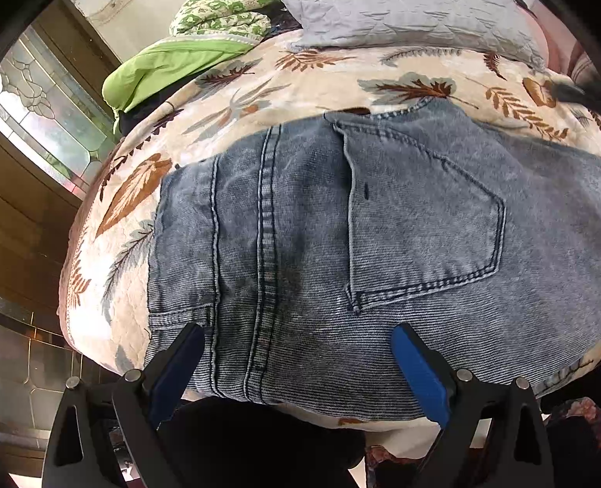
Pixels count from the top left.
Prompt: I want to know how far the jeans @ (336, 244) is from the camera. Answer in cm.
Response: 12.5 cm

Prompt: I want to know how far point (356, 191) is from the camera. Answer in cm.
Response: 12.8 cm

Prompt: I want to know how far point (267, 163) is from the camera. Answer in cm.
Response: 14.4 cm

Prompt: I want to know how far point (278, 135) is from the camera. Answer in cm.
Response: 15.5 cm

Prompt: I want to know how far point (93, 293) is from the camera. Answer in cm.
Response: 22.1 cm

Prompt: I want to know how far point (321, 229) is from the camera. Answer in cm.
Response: 12.8 cm

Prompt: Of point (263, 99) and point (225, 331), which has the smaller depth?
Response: Point (225, 331)

